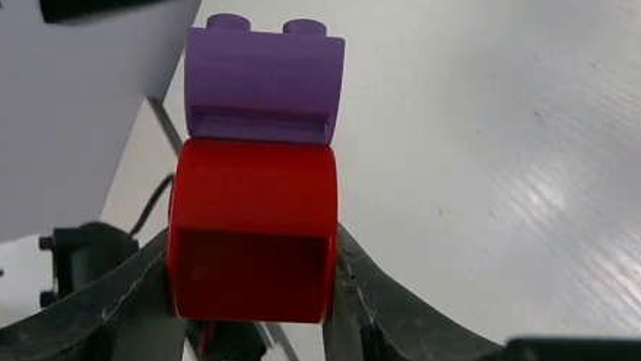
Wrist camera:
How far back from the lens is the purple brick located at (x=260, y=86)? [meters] 0.114 m
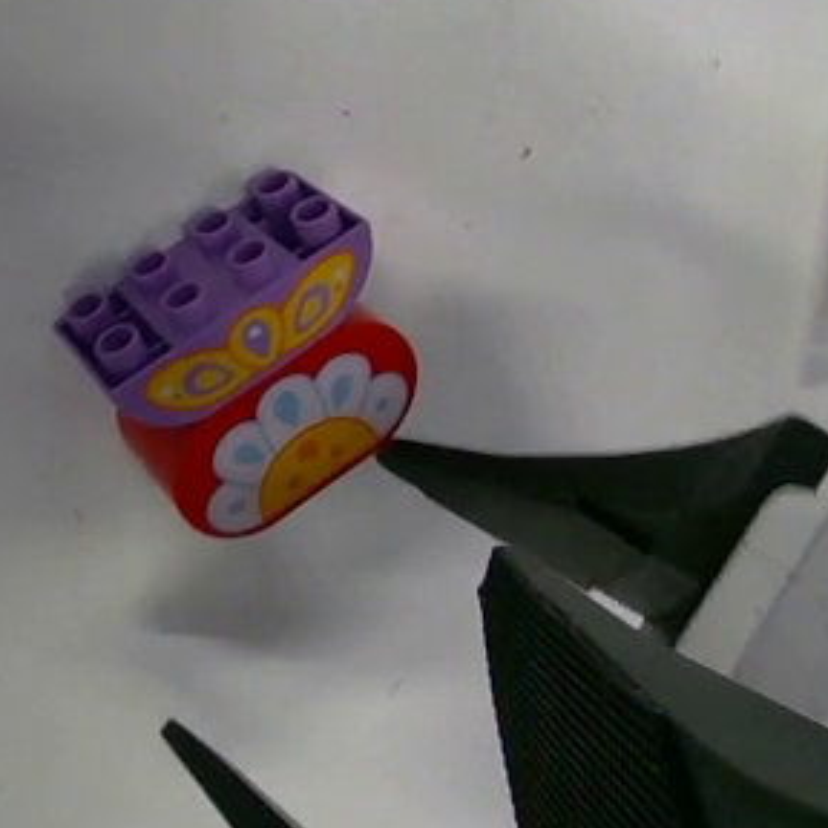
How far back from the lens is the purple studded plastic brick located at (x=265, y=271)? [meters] 0.226 m
